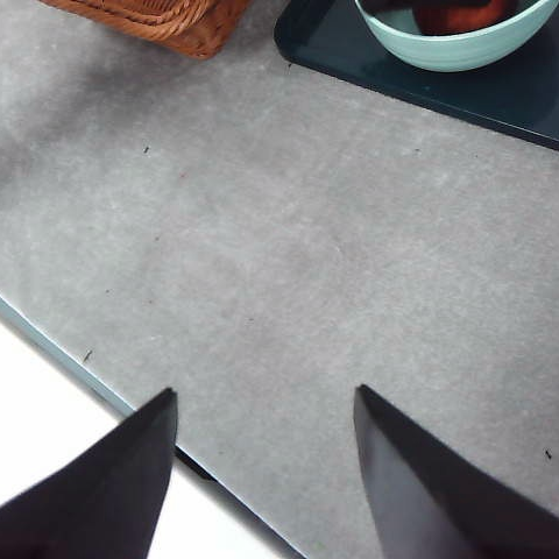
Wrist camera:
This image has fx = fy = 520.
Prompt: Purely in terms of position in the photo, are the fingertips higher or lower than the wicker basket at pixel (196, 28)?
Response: Lower

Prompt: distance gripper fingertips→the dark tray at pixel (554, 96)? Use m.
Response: Around 0.271 meters

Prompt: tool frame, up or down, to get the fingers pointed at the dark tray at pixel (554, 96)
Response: Up

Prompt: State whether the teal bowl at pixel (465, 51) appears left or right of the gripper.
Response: Right

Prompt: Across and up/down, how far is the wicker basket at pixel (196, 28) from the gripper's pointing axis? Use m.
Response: Left 0.046 meters, then up 0.101 meters

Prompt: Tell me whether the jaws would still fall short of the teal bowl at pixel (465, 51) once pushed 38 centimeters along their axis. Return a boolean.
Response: False

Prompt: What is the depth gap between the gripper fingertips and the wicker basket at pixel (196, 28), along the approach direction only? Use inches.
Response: Around 11.7 inches

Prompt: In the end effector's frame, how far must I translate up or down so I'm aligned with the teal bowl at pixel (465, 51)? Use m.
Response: Up 0.082 meters

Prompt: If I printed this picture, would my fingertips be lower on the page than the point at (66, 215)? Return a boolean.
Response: True

